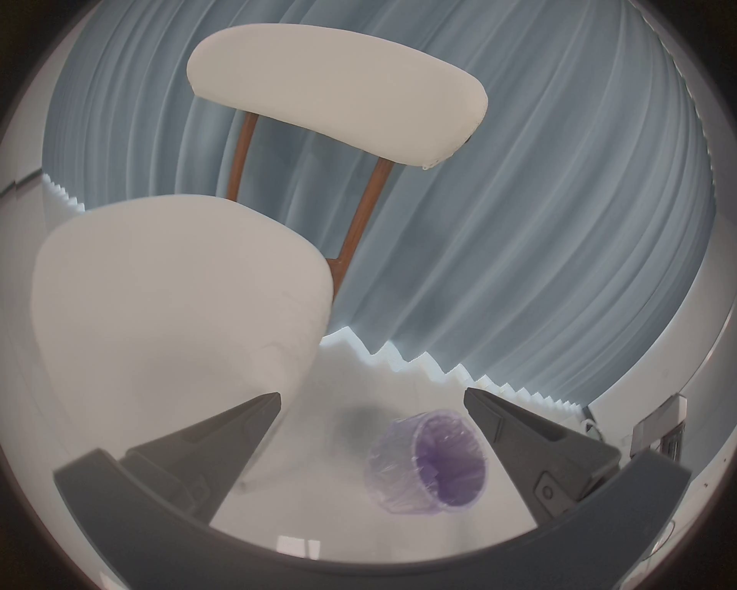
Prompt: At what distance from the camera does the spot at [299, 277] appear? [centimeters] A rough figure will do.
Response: 24 centimeters.

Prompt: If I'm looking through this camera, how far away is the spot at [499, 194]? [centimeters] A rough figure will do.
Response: 44 centimeters.

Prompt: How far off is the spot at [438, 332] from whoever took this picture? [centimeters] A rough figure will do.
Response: 68 centimeters.

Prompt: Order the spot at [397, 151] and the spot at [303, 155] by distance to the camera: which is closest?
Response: The spot at [397, 151].

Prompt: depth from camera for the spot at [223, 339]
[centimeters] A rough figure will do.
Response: 13 centimeters.

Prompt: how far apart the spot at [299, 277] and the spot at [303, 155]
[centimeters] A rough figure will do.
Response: 35 centimeters.

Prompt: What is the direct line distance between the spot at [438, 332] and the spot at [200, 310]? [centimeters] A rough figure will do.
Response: 68 centimeters.

